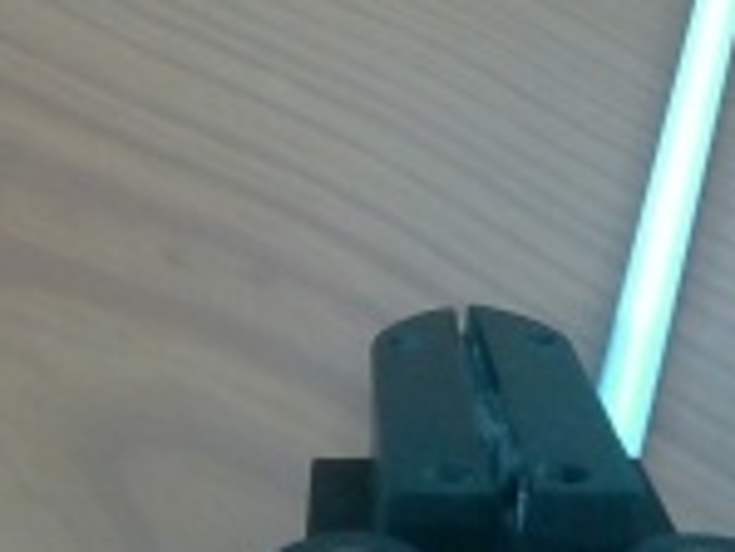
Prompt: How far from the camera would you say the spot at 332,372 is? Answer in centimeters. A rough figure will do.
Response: 12

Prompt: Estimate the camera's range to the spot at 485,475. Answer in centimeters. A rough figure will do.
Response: 8

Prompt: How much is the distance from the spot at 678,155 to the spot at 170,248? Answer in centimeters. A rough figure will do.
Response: 6

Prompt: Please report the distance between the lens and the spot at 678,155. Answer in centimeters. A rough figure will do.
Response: 12

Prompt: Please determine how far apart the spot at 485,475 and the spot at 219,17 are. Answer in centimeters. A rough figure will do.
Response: 9

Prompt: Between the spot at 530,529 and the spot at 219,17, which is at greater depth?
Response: spot at 219,17

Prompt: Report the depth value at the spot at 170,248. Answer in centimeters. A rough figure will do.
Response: 13

